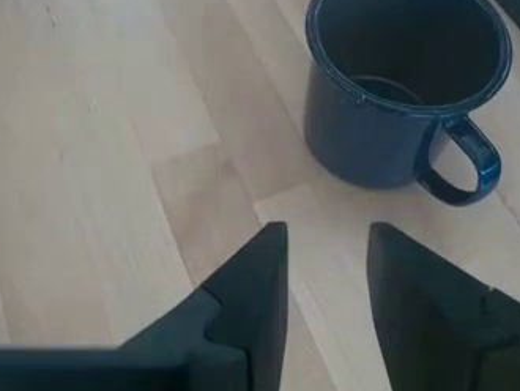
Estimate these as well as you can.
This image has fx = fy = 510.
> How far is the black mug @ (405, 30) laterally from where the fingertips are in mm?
right: 64
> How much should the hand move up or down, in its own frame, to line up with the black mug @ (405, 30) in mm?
up: 29
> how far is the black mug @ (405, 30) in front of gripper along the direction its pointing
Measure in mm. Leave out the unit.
219
